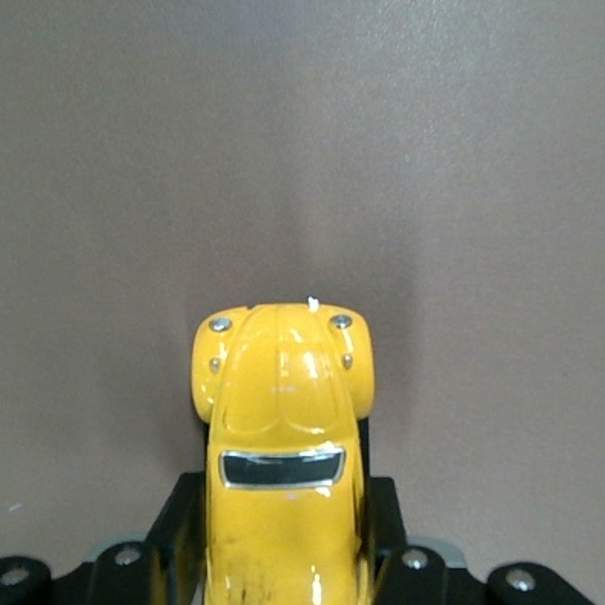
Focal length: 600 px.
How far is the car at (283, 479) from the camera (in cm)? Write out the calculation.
Physical span ≈ 3.6 cm
Endpoints: (206, 479), (364, 479)
Span in pixels = 364 − 206 = 158 px
Depth = focal length × physical span / span in pixels = 600 × 3.6 / 158 = 13.7 cm
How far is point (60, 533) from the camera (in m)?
0.165
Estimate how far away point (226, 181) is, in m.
0.164
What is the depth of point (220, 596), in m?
0.130
